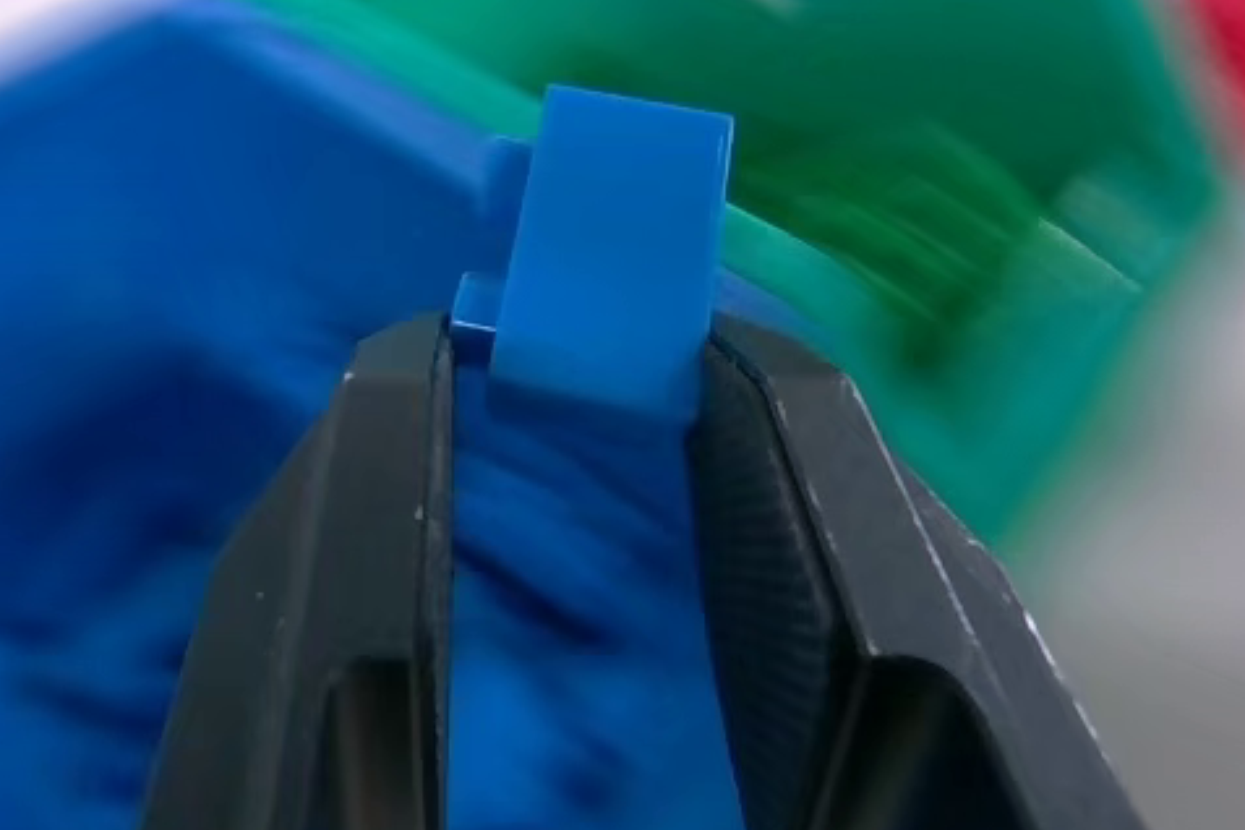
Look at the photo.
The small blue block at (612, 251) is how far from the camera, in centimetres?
The small blue block at (612, 251) appears at a camera distance of 9.0 centimetres.
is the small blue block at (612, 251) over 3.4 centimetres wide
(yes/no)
No
